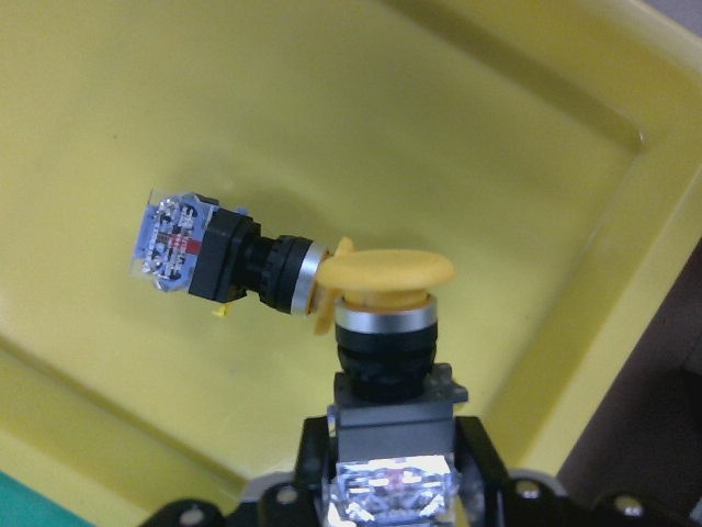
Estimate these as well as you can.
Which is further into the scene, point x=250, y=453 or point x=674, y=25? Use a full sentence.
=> Comparing point x=674, y=25 and point x=250, y=453, the more distant object is point x=250, y=453.
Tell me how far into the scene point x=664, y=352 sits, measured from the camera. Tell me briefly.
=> In camera coordinates, point x=664, y=352 has a depth of 21.3 centimetres.
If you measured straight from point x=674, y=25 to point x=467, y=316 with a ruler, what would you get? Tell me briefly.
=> Straight-line distance, point x=674, y=25 to point x=467, y=316: 13.0 centimetres.
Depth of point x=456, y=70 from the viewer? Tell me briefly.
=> The depth of point x=456, y=70 is 20.5 centimetres.
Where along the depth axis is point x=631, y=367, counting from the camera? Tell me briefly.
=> The camera's distance to point x=631, y=367 comes out to 21.3 centimetres.
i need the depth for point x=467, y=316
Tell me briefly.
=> The camera is separated from point x=467, y=316 by 21.0 centimetres.
